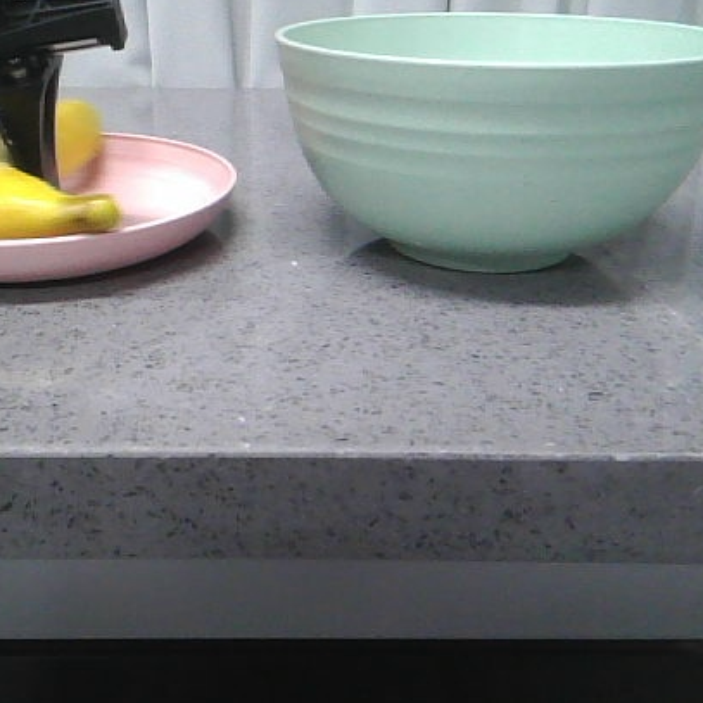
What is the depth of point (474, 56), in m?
0.471
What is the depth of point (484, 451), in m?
0.251
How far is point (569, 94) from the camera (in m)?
0.293
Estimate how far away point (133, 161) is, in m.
0.502
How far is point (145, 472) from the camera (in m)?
0.252
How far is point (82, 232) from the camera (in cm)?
33.7
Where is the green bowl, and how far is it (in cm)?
(460, 142), 30.7 cm
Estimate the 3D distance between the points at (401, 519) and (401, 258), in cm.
16.4
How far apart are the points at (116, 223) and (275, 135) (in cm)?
53.5
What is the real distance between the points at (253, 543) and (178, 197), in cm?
25.4
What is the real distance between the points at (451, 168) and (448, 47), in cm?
18.6
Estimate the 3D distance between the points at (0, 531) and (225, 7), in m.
0.665
